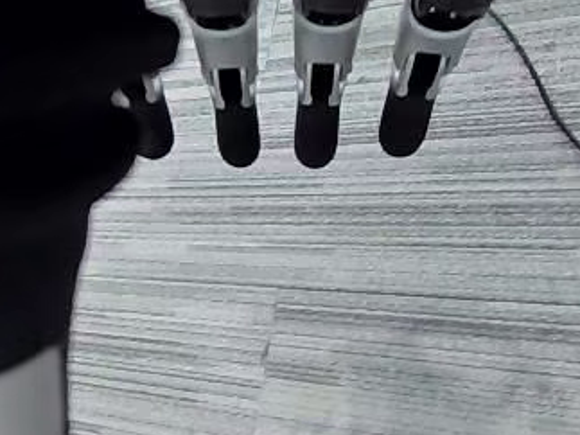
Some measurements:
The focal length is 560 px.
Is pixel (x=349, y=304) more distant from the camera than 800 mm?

no

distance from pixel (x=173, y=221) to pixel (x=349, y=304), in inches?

about 10 in

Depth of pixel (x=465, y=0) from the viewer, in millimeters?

about 111 mm

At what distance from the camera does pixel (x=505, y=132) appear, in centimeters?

about 61 cm

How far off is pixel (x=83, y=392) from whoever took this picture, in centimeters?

about 65 cm

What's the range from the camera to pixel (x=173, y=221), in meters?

about 0.71 m

